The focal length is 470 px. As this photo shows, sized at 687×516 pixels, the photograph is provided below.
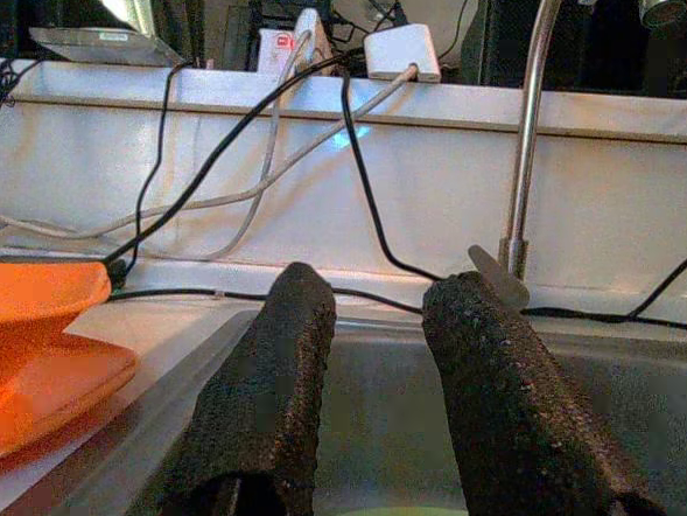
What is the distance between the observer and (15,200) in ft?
1.699

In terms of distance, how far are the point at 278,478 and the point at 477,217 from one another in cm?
46.9

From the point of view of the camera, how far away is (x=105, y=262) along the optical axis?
45.8 centimetres

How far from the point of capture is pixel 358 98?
45.8 centimetres

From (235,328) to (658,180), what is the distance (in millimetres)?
459

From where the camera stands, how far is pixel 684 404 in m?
0.398

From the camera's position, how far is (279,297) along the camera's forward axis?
0.086 m

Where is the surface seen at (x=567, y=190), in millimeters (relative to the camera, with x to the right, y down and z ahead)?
(239, -72, 491)

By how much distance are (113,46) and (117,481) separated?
0.406m

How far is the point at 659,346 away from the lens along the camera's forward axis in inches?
16.89

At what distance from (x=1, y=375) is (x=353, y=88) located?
1.218 feet

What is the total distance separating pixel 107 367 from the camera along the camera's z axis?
244mm

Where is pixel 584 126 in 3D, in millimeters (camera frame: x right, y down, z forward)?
(242, -132, 461)

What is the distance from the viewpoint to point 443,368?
0.093m

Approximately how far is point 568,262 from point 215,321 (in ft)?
1.230

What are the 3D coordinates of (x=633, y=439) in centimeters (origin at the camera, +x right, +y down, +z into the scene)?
(25.9, 16.2, 40.8)

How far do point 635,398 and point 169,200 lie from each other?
0.495 metres

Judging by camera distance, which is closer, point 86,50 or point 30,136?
point 86,50

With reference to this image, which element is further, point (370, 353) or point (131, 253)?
point (131, 253)

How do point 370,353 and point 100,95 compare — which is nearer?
point 370,353

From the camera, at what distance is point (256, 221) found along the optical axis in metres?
0.504
